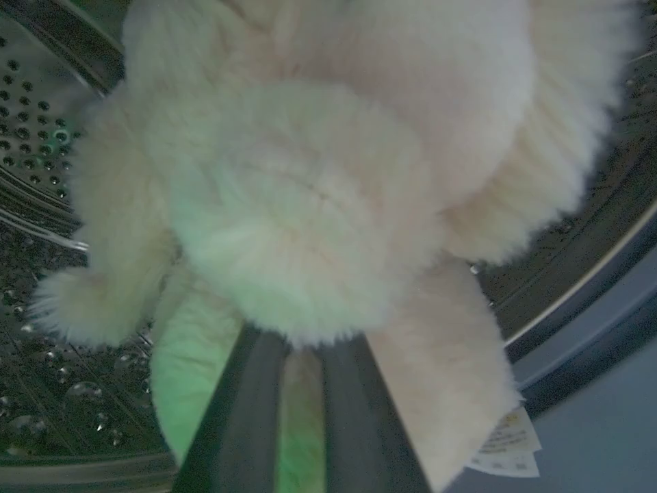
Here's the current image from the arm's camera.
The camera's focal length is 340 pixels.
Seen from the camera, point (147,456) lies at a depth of 173 millimetres.
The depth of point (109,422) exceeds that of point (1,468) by 55 millimetres.
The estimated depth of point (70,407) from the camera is 172 millimetres.
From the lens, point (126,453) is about 168 millimetres away.
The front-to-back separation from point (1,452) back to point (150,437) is 58 millimetres.
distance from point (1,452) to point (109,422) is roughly 54 millimetres
